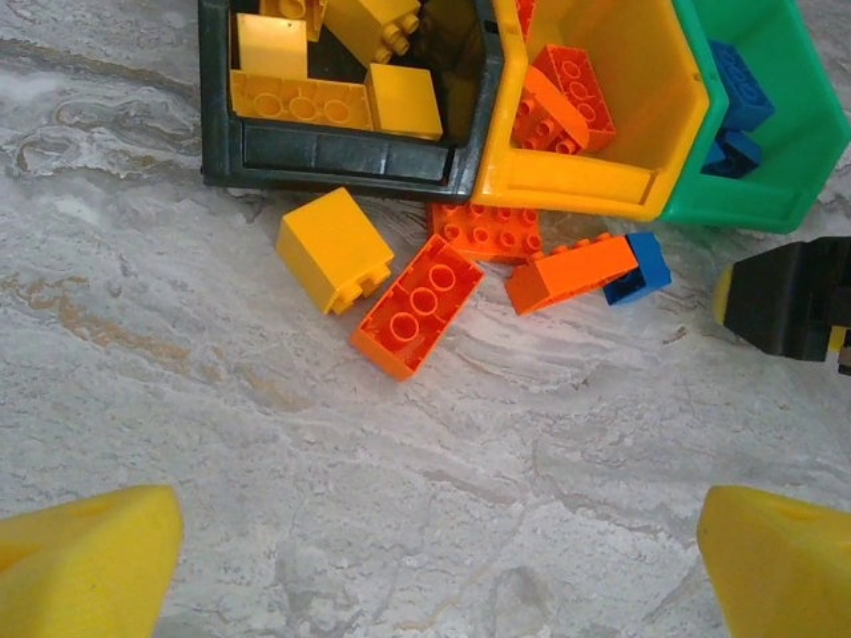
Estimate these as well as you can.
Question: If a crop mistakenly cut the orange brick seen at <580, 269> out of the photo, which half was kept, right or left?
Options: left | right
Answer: left

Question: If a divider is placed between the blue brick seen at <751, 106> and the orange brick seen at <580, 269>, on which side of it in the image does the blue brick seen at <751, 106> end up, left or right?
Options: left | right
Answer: right

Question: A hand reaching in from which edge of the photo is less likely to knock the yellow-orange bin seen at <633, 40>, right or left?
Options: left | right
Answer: left

